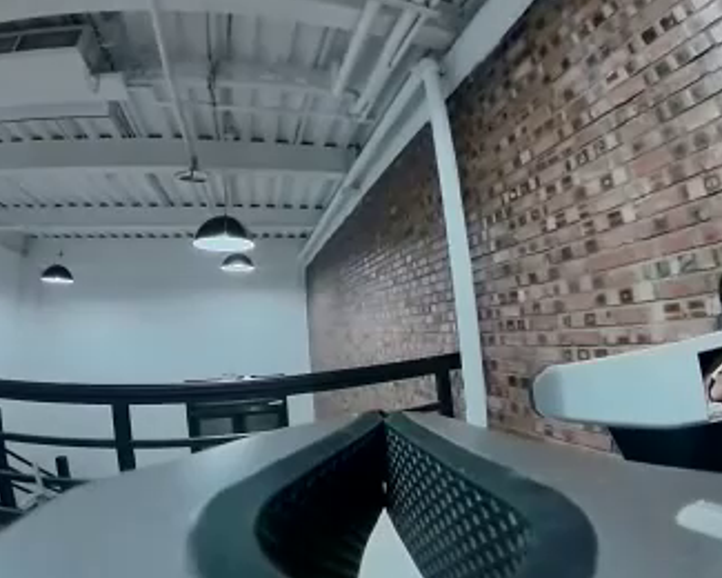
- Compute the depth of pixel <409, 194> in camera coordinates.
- Approx. 2.221 meters
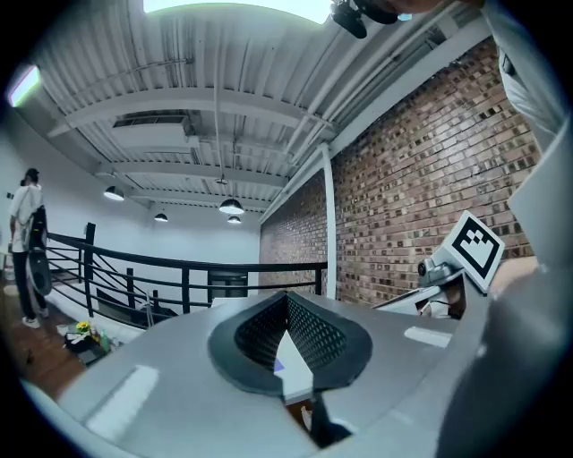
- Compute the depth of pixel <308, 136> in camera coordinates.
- Approx. 1.592 meters
